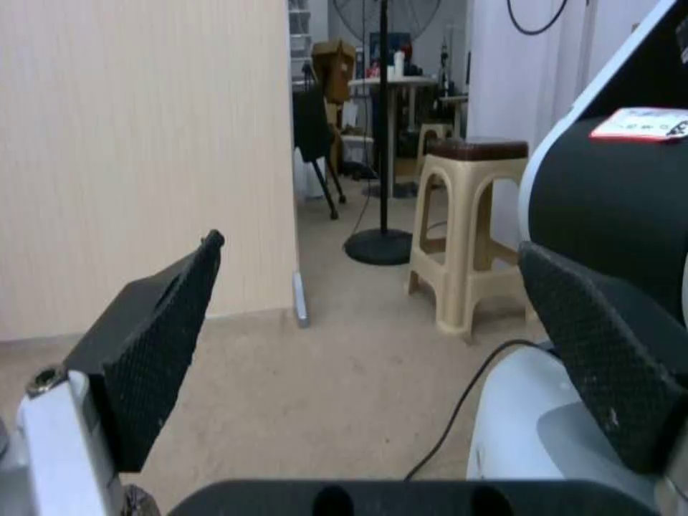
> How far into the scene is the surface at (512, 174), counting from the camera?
roughly 1.032 metres
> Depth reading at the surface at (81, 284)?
roughly 1.088 metres
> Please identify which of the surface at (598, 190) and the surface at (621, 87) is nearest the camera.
the surface at (598, 190)
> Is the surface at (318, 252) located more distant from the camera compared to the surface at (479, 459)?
yes
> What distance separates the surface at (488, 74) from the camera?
roughly 1.442 metres
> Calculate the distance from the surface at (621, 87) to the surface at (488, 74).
roughly 1.202 metres
